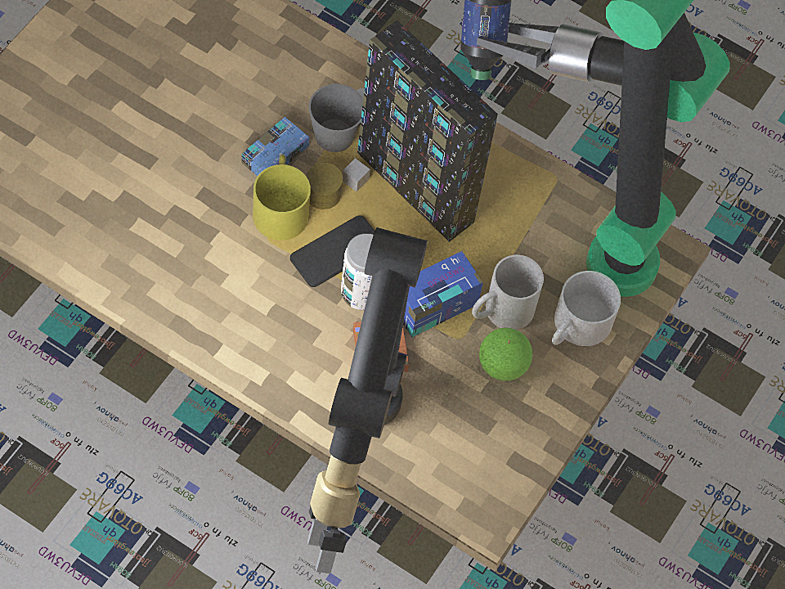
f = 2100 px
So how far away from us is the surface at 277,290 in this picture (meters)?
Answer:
About 3.28 m
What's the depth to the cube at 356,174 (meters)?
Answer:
About 3.35 m
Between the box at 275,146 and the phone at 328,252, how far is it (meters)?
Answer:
About 0.20 m
